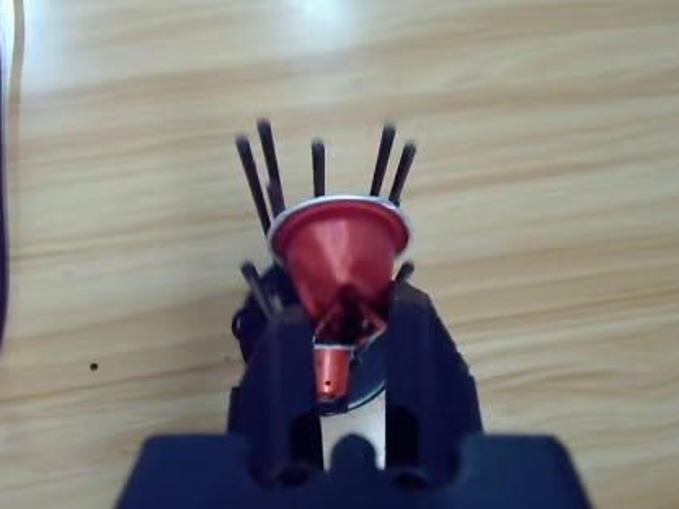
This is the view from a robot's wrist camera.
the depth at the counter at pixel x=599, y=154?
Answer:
Approx. 374 mm.
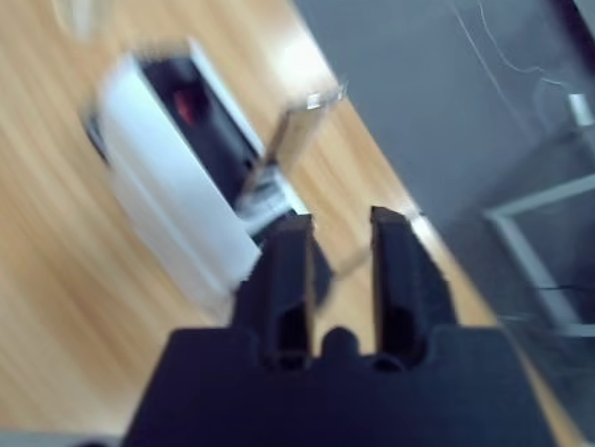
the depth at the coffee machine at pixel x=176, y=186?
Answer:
Approx. 347 mm.
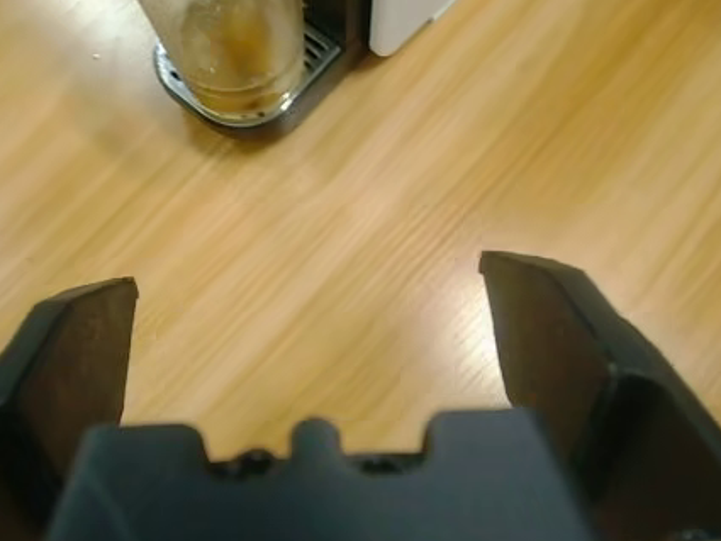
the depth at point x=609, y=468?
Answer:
Approx. 86 mm.
